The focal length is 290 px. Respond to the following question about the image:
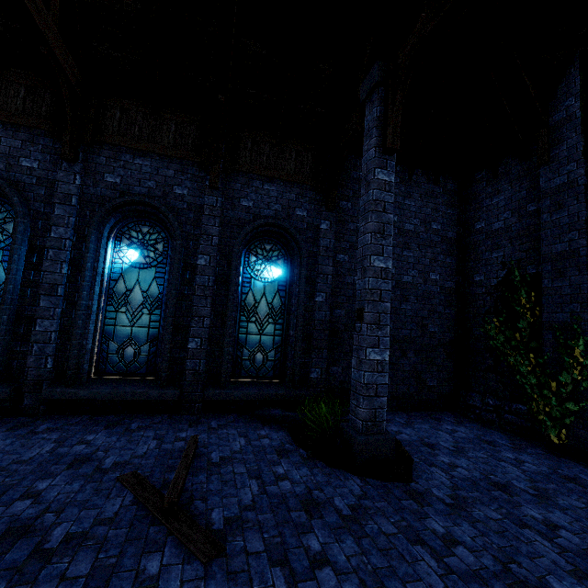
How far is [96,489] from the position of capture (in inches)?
142

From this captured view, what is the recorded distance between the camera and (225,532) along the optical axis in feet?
10.00

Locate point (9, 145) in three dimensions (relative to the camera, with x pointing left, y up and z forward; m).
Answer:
(5.91, 3.08, 6.11)

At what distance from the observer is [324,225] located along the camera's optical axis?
786 centimetres

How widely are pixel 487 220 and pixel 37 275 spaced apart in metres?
11.2

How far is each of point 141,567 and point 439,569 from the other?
2714 millimetres

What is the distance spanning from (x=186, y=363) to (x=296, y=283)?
3.21 meters

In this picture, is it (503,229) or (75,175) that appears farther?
(503,229)

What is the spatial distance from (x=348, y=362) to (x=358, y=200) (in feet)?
14.7

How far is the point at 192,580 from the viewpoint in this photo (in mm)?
2467

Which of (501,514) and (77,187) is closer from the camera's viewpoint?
(501,514)

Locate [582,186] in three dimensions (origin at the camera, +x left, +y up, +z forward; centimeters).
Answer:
(-588, 218, 600)

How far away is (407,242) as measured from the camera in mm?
8617

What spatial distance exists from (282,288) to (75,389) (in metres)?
4.94

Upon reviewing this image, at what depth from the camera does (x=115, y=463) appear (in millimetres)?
4258

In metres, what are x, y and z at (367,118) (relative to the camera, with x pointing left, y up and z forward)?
(-1.41, 3.36, 5.62)

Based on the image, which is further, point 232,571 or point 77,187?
point 77,187

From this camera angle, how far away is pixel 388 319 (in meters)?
5.07

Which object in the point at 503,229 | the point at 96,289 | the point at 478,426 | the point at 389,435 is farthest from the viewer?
the point at 503,229

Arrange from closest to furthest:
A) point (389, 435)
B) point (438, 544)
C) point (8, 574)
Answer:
point (8, 574) < point (438, 544) < point (389, 435)

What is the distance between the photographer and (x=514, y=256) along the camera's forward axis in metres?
7.52

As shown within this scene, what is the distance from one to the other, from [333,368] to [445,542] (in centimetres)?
464

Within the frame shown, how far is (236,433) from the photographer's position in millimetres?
5734
